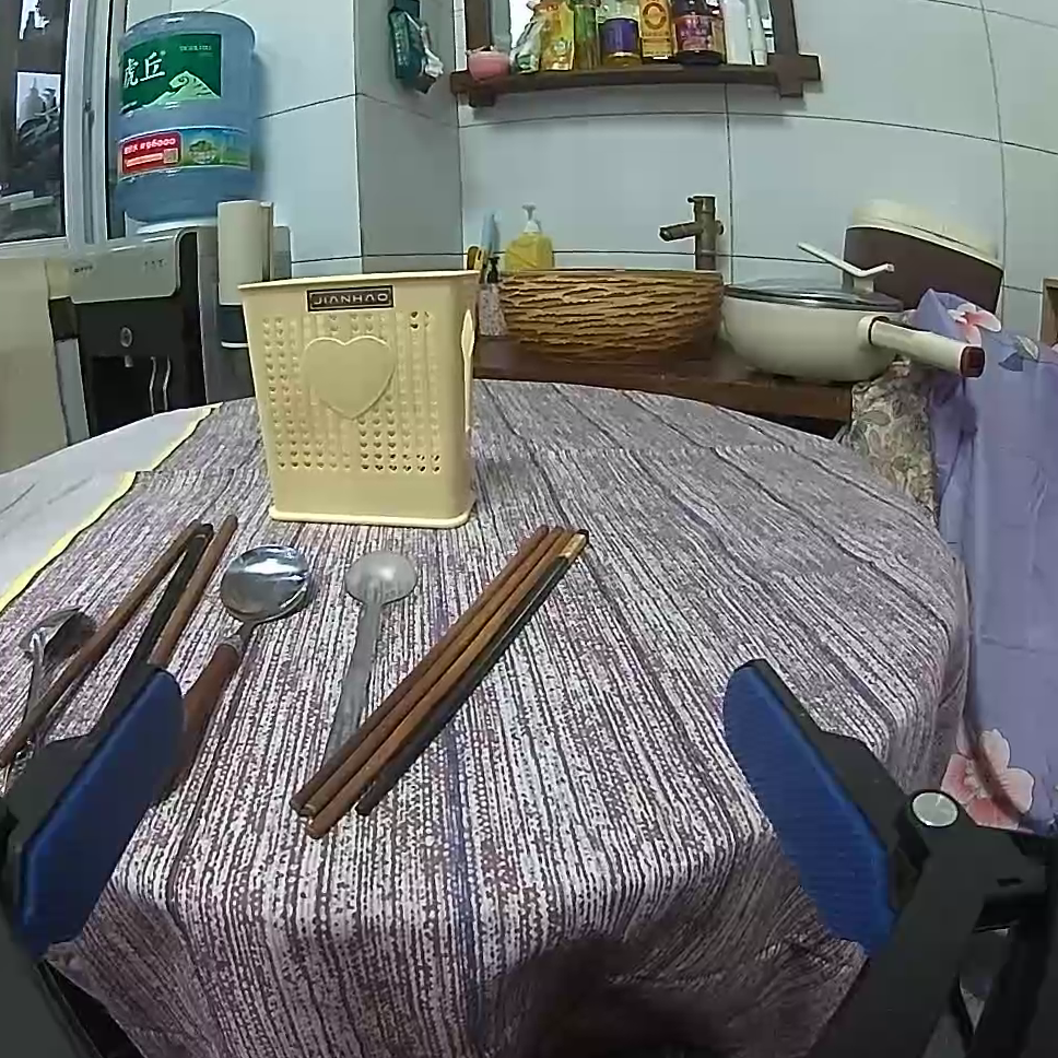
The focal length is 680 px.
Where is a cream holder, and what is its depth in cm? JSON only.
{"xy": [363, 416], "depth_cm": 40.5}
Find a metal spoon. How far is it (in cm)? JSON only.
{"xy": [368, 624], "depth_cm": 30.8}
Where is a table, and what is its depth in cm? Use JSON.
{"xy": [668, 537], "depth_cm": 39.0}
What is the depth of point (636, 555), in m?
0.367
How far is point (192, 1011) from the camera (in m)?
0.157
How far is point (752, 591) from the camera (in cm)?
31.6
